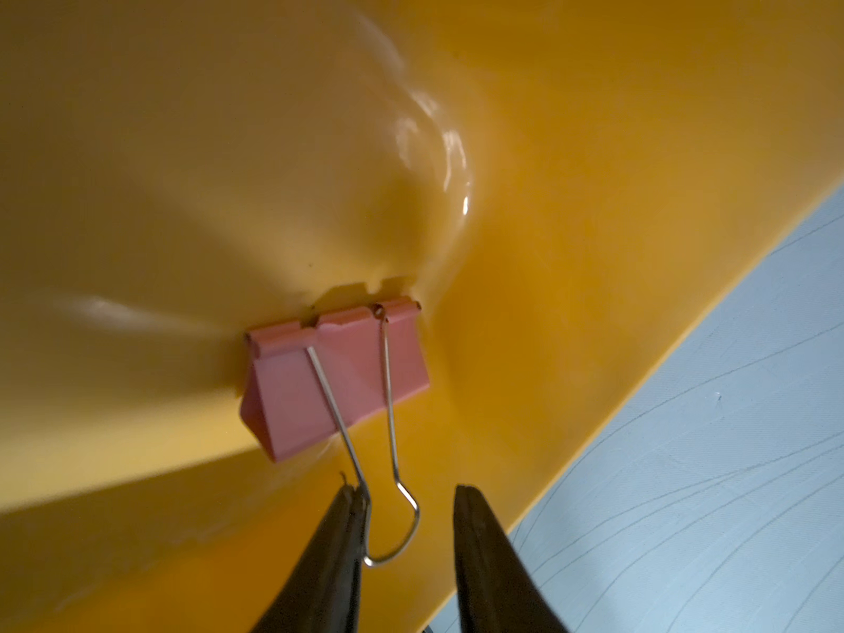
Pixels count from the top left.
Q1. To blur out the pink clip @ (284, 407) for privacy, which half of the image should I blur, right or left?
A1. Left.

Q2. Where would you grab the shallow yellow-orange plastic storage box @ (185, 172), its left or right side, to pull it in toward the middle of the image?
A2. Right.

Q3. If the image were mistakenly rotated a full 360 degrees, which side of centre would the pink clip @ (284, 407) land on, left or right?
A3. Left.

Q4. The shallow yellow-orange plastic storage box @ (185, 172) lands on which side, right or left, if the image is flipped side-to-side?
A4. Right.

